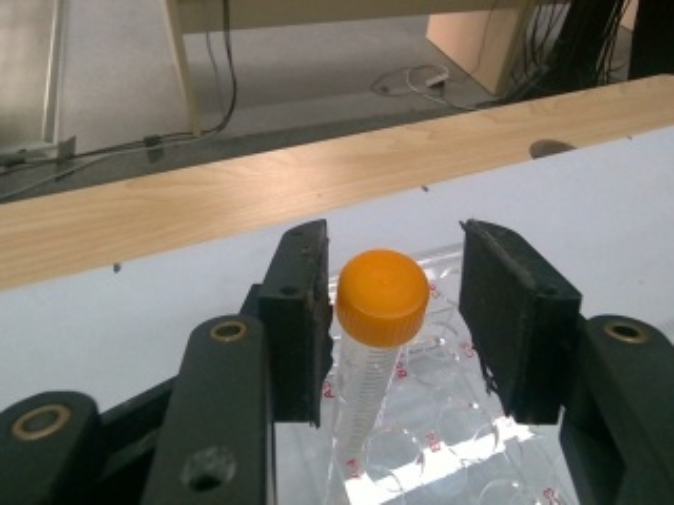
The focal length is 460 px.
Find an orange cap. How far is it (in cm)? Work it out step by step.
Pixel: (382, 285)
Opposite edges: (382, 251), (382, 346)
Apparent span = 346 − 251 = 95 px
Real span ≈ 2.2 cm
Distance from the camera = focal length × real span ÷ apparent span = 460 × 2.2 ÷ 95 = 10.7 cm
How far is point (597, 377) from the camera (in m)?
0.067
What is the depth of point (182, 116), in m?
1.574
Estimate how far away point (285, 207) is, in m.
0.324
